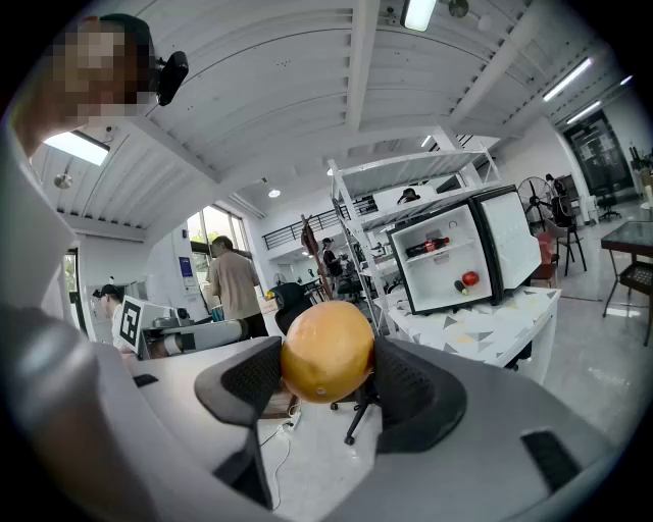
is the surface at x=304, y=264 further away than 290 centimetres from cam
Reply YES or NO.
YES
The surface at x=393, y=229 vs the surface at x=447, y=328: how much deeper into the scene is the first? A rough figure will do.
about 20 centimetres
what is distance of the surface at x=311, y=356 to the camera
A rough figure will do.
about 8 centimetres
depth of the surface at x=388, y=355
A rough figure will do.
about 7 centimetres
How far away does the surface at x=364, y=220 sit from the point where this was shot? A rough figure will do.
about 110 centimetres
